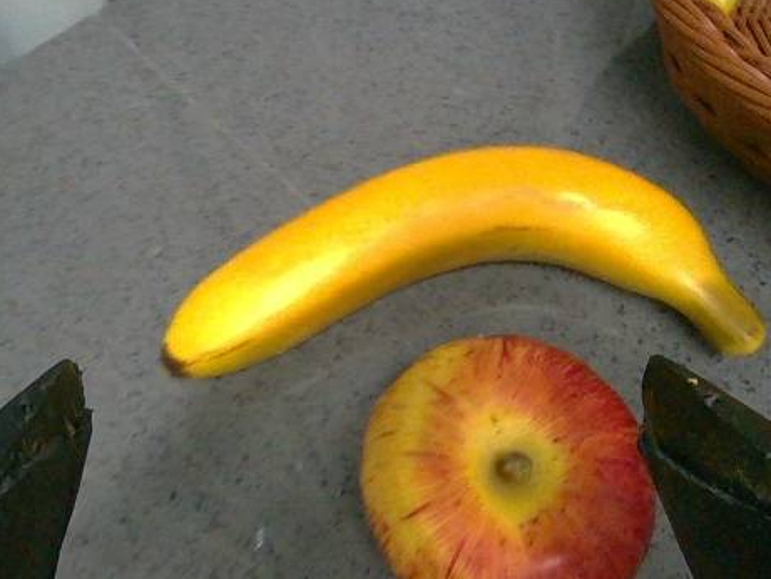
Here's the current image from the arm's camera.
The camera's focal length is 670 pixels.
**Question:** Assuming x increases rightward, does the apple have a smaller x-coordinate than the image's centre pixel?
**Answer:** No

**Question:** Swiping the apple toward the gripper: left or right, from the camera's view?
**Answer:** Left

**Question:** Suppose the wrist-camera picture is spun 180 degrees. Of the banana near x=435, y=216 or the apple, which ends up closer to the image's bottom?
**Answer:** The banana

